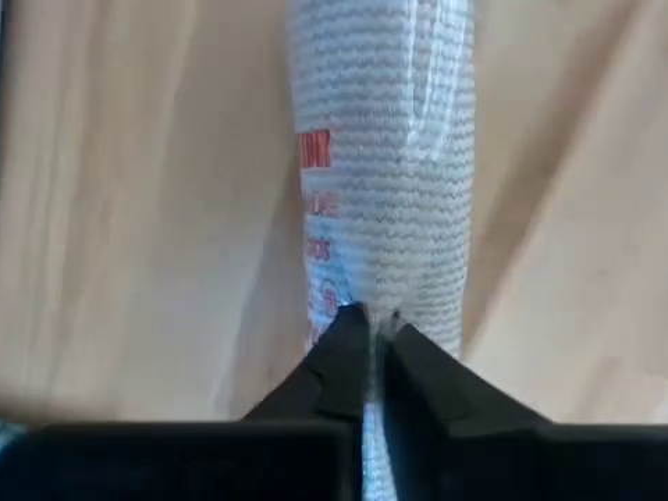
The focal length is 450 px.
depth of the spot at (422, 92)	10.8 cm.
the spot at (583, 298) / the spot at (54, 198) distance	20.4 cm.
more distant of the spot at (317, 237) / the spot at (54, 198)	The spot at (54, 198).
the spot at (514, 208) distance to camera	16.2 cm.
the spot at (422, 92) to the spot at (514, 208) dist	7.3 cm.
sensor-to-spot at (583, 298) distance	17.1 cm.
